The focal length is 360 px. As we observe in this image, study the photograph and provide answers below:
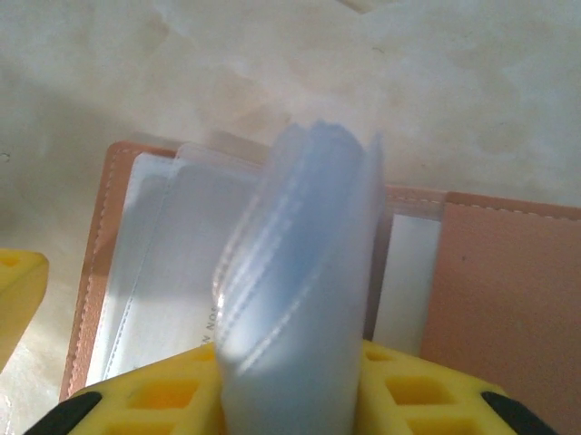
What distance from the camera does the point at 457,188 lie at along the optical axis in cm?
9.9

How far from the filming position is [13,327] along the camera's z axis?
87 mm

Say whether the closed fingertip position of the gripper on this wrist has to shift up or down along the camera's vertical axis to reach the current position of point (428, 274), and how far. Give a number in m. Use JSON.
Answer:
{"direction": "up", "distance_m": 0.021}

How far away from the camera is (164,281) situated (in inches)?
4.16

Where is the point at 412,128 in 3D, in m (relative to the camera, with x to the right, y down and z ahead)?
(0.035, -0.027, 0.102)

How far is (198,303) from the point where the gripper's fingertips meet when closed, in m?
0.031

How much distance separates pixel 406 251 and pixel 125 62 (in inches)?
4.38

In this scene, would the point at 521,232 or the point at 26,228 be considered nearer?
the point at 521,232

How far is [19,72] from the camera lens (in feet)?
0.427

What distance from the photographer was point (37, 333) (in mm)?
121

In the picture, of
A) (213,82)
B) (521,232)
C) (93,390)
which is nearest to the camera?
(93,390)

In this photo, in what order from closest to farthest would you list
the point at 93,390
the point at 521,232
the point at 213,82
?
the point at 93,390 → the point at 521,232 → the point at 213,82

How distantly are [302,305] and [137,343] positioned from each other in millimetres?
65

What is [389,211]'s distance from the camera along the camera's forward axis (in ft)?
0.331

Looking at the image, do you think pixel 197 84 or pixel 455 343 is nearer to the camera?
pixel 455 343

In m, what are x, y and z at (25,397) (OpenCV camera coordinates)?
(-0.090, 0.060, 0.120)

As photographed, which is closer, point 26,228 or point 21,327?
point 21,327

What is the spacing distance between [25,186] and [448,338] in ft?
0.480

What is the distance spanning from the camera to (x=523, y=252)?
9.1cm

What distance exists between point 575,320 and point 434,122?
2.45 inches

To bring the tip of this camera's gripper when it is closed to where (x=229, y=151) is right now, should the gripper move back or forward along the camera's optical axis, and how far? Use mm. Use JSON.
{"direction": "forward", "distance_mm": 19}

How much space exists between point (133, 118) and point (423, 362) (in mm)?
113

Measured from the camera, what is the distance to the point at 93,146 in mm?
122

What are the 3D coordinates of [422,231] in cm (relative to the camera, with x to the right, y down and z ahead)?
(3.6, 0.3, 9.8)

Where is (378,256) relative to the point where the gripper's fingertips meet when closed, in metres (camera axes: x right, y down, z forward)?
(0.024, -0.026, 0.007)

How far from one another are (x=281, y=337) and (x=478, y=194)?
6.8cm

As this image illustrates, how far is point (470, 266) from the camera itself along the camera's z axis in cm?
9.4
